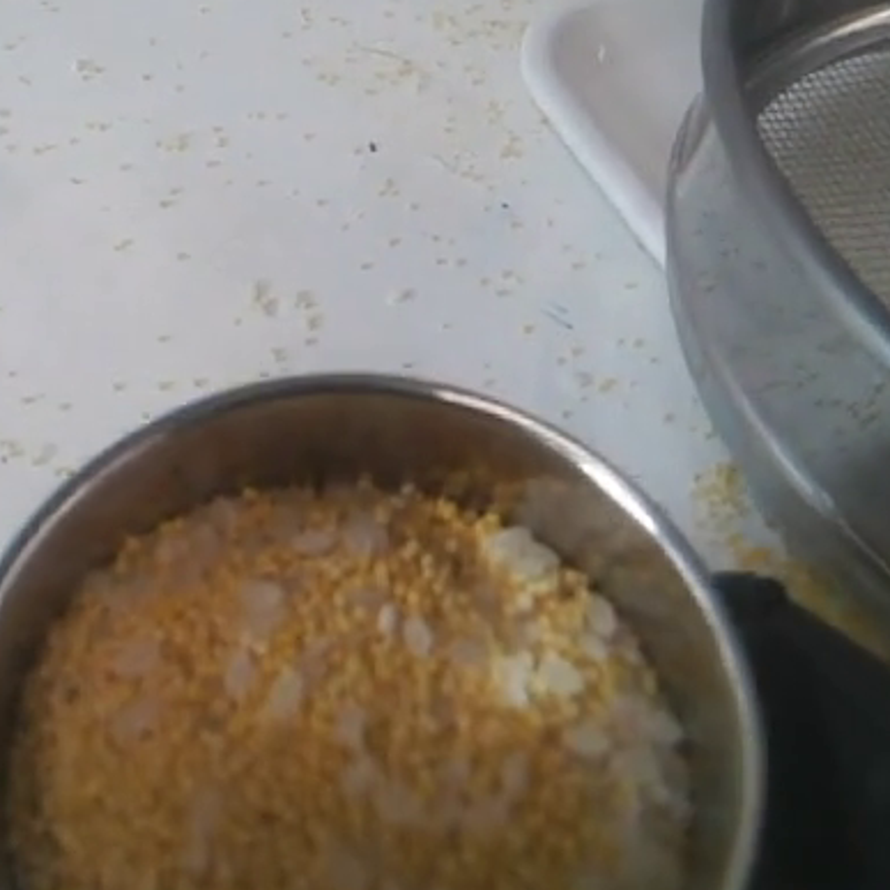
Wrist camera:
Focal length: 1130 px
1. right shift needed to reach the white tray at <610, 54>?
Yes.
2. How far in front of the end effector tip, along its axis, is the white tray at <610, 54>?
Around 0.179m.
